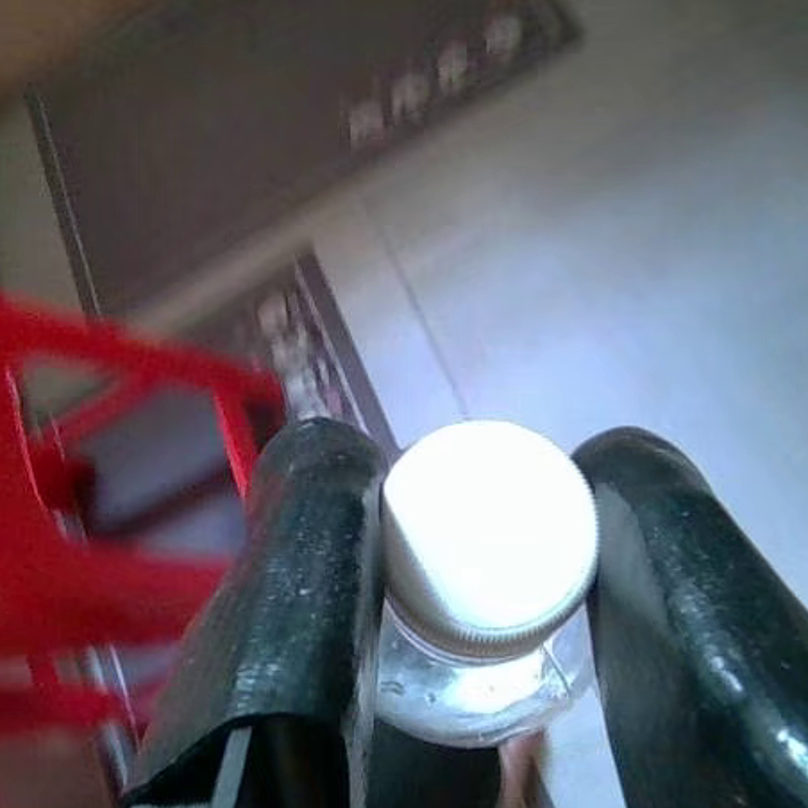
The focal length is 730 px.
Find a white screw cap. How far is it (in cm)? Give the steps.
Location: (488, 506)
Opposite edges: (489, 420), (489, 656)
Size in pixels = 656 - 420 = 236 px
Physical size ~ 2.8 cm
Distance = focal length * physical size / size in pixels = 730 * 2.8 / 236 = 8.7 cm
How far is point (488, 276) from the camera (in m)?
0.853
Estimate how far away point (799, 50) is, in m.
0.834
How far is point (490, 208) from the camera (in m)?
0.868
